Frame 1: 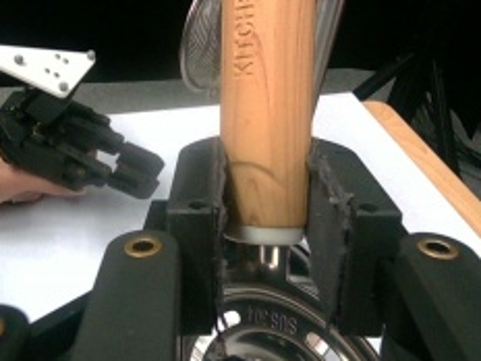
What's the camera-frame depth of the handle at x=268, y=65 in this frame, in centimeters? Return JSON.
{"result_cm": 9.8}
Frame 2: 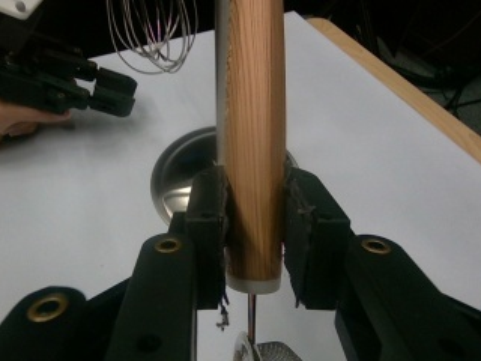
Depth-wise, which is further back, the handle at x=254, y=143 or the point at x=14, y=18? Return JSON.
{"result": "point at x=14, y=18"}
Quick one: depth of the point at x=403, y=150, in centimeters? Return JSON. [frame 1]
{"result_cm": 58.4}
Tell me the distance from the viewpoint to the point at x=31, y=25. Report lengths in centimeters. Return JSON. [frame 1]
{"result_cm": 120.9}
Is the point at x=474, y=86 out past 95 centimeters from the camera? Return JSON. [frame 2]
{"result": true}
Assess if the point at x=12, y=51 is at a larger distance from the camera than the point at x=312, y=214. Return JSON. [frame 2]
{"result": true}
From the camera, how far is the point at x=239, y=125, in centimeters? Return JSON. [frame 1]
{"result_cm": 10.2}
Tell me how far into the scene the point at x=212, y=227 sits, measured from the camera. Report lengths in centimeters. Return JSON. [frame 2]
{"result_cm": 7.6}
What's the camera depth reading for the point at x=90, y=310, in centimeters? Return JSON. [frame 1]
{"result_cm": 5.8}
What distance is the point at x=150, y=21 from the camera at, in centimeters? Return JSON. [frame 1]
{"result_cm": 130.5}
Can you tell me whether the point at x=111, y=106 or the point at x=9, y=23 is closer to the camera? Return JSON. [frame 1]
{"result": "point at x=9, y=23"}
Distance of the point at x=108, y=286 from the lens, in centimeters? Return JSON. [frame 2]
{"result_cm": 25.5}
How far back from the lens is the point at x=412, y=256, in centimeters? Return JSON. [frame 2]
{"result_cm": 28.7}
